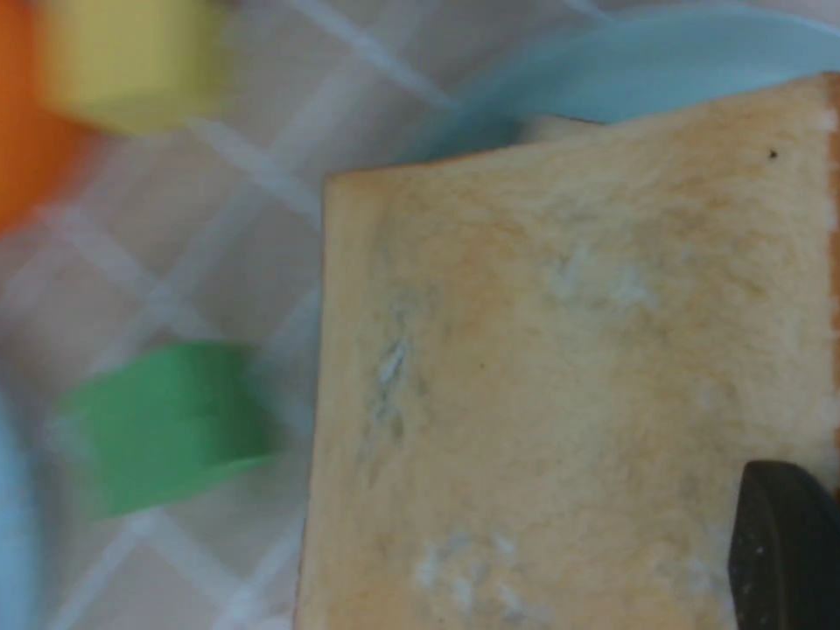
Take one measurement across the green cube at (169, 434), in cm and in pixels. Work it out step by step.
Physical size ≈ 4.0 cm
Opposite edges: (136, 358), (195, 493)
Size in pixels = √((195 − 136)² + (493 − 358)²) = 147 px
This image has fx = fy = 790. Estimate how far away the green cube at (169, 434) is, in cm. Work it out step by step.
Depth = focal length × physical size ÷ size in pixels = 790 × 4.0 ÷ 147 = 21.5 cm
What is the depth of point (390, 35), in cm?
26.9
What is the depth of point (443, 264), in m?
0.157
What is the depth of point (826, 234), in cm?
11.7
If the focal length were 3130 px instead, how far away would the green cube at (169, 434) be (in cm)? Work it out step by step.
Depth = focal length × physical size ÷ size in pixels = 3130 × 4.0 ÷ 147 = 85.2 cm
